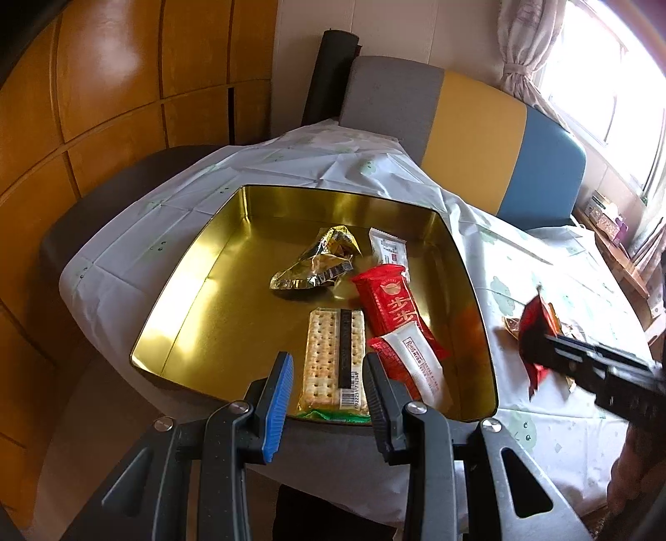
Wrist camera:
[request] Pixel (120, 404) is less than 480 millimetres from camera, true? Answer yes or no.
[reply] no
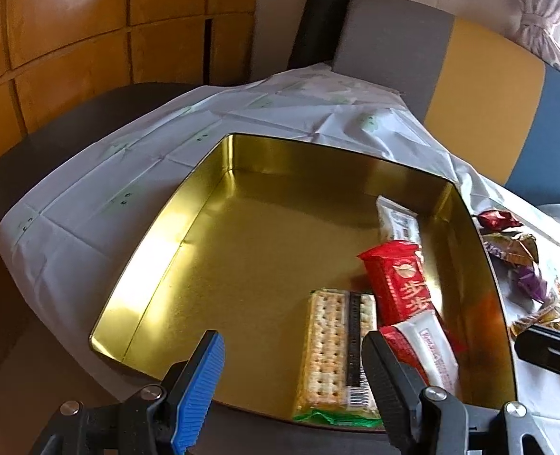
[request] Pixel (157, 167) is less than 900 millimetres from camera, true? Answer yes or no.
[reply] yes
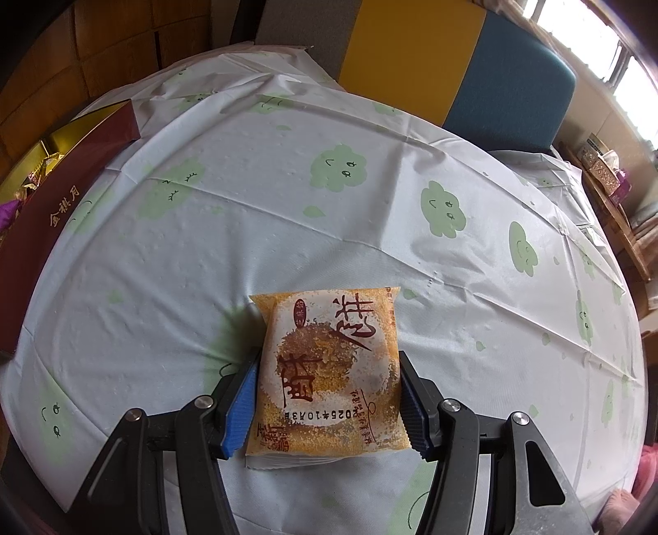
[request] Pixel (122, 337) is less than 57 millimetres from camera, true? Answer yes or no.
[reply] no
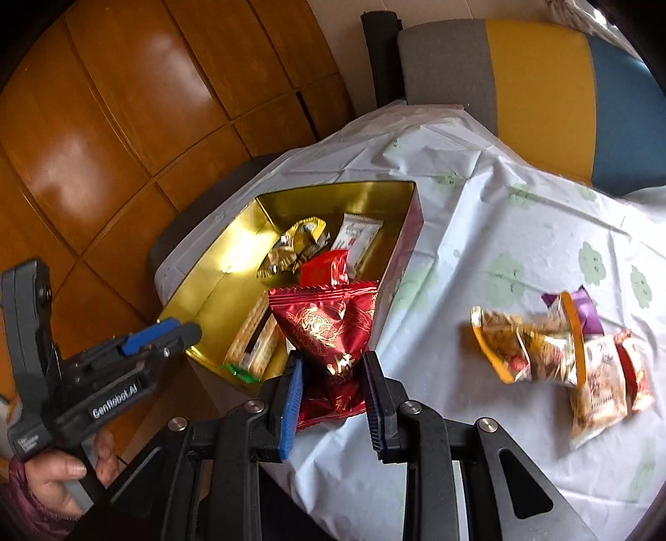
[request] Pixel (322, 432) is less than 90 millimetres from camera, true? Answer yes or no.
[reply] no
